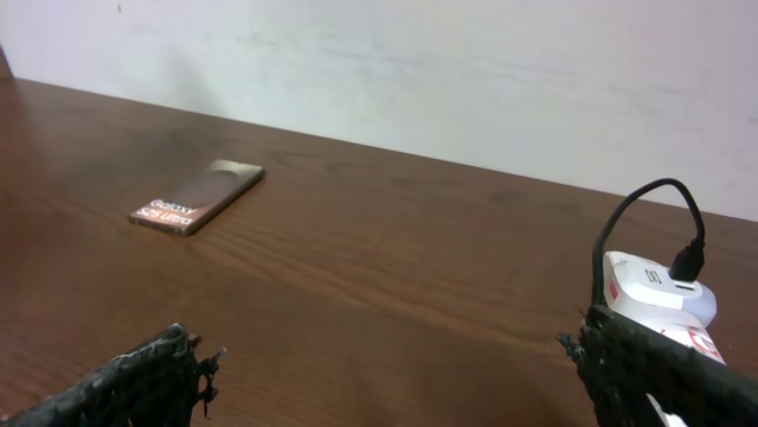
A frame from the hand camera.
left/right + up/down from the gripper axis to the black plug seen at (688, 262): Move the gripper 0.240 m right and 0.086 m down.
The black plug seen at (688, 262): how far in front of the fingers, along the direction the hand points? Estimated 0.180 m.
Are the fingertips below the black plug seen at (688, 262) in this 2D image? Yes.
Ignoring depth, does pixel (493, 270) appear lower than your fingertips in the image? No.
